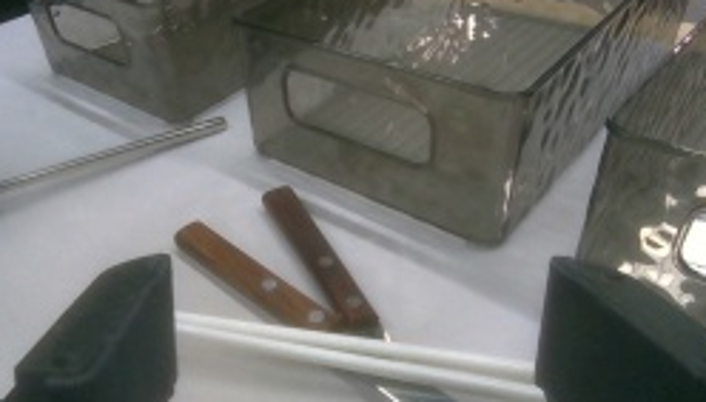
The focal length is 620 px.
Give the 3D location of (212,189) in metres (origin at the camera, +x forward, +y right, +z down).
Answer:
(0.326, -0.075, -0.006)

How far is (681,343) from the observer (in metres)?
0.076

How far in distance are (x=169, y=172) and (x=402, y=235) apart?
138 millimetres

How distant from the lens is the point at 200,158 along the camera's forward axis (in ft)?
1.154

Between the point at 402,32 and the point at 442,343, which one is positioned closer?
the point at 442,343

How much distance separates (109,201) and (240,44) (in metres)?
0.107

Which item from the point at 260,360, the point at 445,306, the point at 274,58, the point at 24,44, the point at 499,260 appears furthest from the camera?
the point at 24,44

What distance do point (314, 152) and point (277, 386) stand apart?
0.434 feet

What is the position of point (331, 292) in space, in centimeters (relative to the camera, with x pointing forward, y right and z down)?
(25.1, -0.9, 3.7)

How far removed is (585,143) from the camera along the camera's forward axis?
33.6 centimetres

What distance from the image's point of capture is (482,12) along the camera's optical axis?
0.493 metres

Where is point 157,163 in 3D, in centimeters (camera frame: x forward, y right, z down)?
(34.8, -11.1, -2.1)

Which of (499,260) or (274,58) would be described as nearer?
(499,260)

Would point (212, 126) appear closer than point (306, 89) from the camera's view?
No

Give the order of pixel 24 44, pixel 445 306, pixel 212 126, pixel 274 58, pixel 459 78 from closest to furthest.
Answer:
1. pixel 445 306
2. pixel 274 58
3. pixel 212 126
4. pixel 459 78
5. pixel 24 44

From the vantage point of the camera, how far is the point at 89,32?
383mm

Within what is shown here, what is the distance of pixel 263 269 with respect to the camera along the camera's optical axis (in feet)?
0.852

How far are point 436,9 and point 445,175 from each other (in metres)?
0.236

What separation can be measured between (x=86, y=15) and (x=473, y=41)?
0.852 feet

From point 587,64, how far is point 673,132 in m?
0.060

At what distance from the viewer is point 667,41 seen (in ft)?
1.337

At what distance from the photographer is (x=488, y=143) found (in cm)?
25.3

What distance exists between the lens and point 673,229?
220 mm
